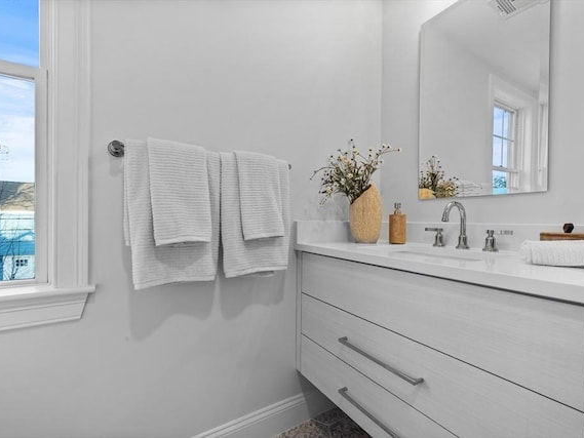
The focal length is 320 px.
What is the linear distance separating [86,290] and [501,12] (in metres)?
1.82

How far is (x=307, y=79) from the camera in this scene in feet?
4.90

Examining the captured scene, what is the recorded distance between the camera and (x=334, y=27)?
1.58 m

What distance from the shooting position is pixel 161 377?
118cm

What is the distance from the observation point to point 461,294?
733 millimetres

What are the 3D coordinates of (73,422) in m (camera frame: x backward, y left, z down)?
(-1.04, 0.70, 0.66)

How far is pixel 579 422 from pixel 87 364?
1296mm

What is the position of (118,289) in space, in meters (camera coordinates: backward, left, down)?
(-1.10, 0.59, 0.24)

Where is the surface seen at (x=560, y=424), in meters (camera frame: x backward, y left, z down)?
(-0.57, -0.50, 0.38)

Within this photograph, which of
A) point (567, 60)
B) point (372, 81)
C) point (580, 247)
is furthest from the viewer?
point (372, 81)

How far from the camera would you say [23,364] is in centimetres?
97

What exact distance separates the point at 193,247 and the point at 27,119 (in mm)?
645

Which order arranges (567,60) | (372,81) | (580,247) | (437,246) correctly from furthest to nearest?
(372,81), (437,246), (567,60), (580,247)

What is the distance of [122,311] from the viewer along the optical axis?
1109 mm

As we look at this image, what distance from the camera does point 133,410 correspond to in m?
1.14

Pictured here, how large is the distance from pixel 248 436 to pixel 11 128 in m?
1.43

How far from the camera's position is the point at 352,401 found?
109 cm

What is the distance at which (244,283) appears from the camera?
1346 millimetres

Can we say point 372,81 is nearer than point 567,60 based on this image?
No

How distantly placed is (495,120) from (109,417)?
178cm

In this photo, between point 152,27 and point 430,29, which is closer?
point 152,27

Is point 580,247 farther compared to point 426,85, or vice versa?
point 426,85

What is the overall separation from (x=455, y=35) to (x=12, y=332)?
1975mm
